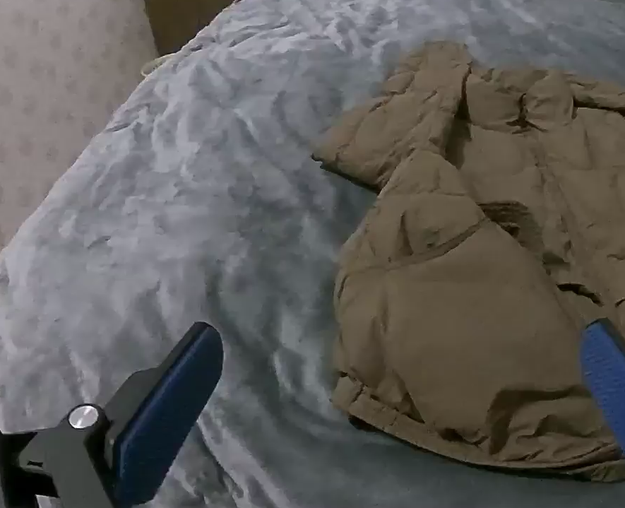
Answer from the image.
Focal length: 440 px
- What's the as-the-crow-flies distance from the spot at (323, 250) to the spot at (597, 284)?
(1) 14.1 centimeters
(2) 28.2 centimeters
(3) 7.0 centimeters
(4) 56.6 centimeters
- (2)
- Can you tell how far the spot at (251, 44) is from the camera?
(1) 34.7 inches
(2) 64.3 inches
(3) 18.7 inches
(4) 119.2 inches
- (1)
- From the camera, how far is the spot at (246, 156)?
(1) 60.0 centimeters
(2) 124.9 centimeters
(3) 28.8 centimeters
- (1)
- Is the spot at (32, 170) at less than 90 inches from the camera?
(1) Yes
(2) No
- (1)
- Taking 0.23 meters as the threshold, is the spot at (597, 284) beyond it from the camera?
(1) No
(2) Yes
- (2)
